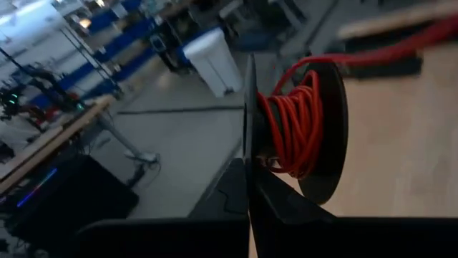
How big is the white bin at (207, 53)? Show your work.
Real size ~ 62.6 cm
Edge pixels: (200, 37), (227, 90)
Size in the image = sqrt((227 - 200)**2 + (90 - 37)**2) = 59 px
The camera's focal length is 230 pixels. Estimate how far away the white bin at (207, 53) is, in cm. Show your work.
Distance from the camera = focal length * real size / size in the image = 230 * 62.6 / 59 = 244.0 cm
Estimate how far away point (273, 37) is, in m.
1.797
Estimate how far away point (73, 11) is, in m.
4.360
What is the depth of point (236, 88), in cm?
255.2
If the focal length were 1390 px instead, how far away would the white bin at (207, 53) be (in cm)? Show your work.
Distance from the camera = focal length * real size / size in the image = 1390 * 62.6 / 59 = 1474.8 cm
